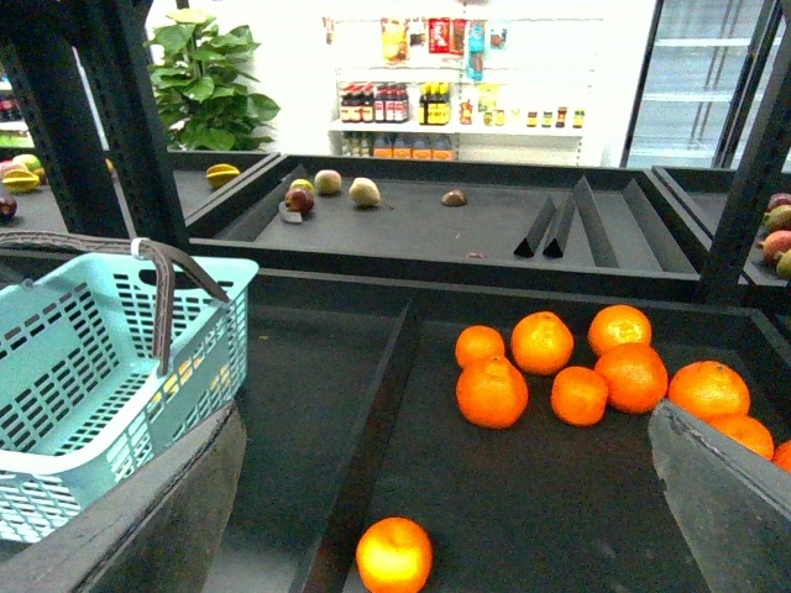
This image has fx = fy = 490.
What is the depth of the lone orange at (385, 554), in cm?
47.1
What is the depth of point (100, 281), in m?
0.729
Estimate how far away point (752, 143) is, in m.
0.707
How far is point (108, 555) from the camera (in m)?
0.062
